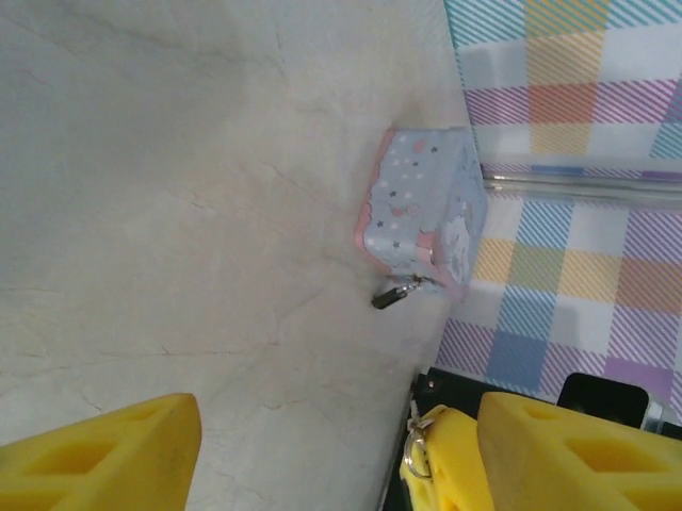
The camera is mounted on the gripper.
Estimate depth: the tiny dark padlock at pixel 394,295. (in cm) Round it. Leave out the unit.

43

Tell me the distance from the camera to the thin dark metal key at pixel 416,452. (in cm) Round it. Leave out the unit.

15

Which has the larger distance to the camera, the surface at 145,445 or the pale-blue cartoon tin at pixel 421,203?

pale-blue cartoon tin at pixel 421,203

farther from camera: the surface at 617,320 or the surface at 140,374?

surface at 617,320

